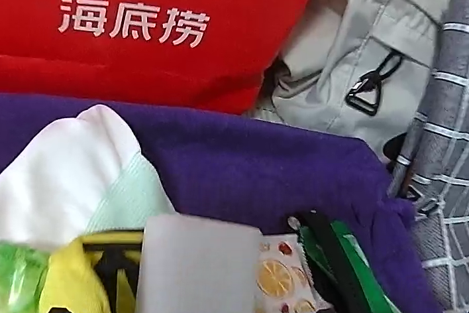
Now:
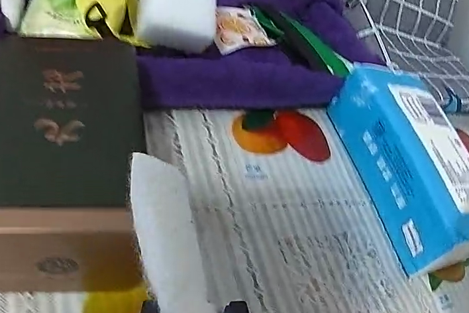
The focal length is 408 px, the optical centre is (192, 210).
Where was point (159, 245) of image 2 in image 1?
out of view
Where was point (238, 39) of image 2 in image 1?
[275, 310]
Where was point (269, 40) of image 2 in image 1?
[315, 296]
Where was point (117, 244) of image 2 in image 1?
out of view
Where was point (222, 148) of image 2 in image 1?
out of view
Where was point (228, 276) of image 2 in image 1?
out of view
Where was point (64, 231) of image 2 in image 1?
out of view
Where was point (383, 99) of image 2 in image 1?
out of view
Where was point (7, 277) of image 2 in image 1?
out of view
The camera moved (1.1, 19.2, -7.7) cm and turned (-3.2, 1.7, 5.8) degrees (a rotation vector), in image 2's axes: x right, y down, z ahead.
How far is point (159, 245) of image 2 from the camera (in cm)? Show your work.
Same point in image 1: out of view, so can't triangulate
Depth ≈ 13.0 cm
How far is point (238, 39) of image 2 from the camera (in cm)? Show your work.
Same point in image 1: (275, 310)
Lens distortion: too large to triangulate
Depth ≈ 33.2 cm
